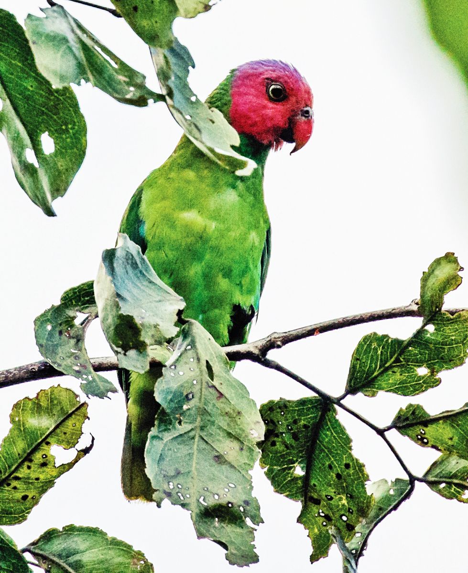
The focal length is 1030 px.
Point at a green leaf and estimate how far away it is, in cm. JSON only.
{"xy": [207, 444], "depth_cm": 46.2}
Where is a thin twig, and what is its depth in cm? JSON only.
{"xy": [230, 350], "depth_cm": 53.1}
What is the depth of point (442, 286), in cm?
51.0
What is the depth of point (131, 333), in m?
0.432
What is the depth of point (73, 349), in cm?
47.7
